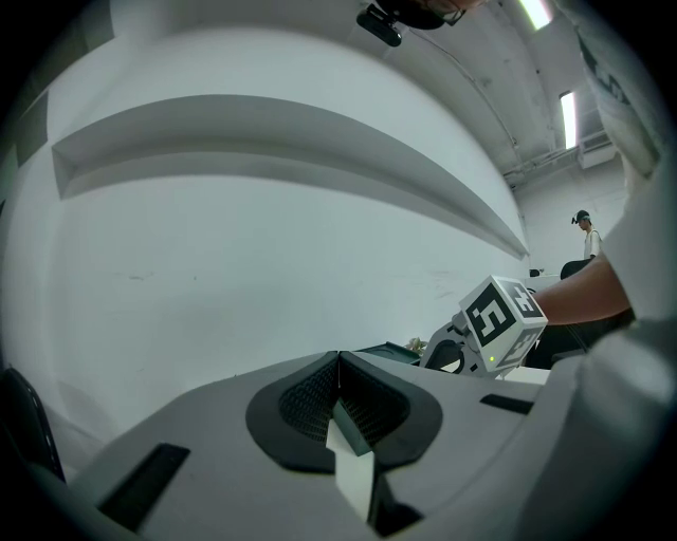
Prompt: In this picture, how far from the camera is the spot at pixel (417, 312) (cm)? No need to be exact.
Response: Approximately 56 centimeters.

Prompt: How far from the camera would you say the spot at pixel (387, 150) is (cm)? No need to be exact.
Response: Approximately 48 centimeters.

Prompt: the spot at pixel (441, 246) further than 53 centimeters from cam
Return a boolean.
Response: True

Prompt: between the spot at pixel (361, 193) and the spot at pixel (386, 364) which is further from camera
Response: The spot at pixel (361, 193).

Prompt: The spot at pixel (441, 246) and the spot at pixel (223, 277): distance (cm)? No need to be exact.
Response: Approximately 86 centimeters.

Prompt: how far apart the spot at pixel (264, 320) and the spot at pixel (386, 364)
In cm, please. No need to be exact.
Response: Approximately 34 centimeters.

